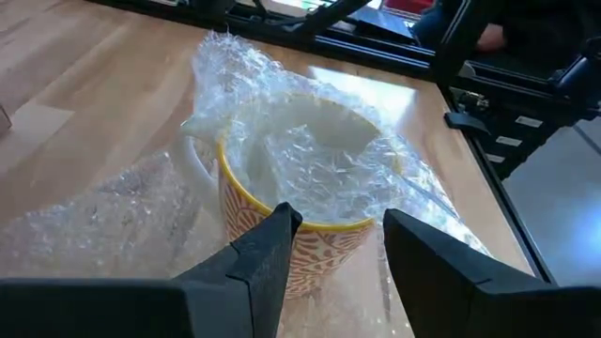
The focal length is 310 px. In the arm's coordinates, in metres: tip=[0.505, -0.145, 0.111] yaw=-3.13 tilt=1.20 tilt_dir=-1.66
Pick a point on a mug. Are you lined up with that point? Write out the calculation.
Mug: pixel (326, 242)
Where the gripper would land if lowered vertically: (279, 336)
Error right in the image ≈ 0.006 m
Error up in the image ≈ 0.012 m
Image right, in the arm's axes = (cos(yaw), sin(yaw)) = (cos(-3.13), sin(-3.13)) = (-1.000, -0.012)
Image up, in the arm's axes = (-sin(yaw), cos(yaw)) = (0.012, -1.000)
Move = error right * image right + error up * image up = 0.006 * (-1.000, -0.012) + 0.012 * (0.012, -1.000) = (-0.006, -0.012) m
Goal = tip + move = (0.505, -0.145) + (-0.006, -0.012) = (0.499, -0.157) m
Distance to move = sqrt((-0.006)^2 + (-0.012)^2) = 0.013 m
Lined up (within 0.02 m)? 0.013 < 0.02, so yes
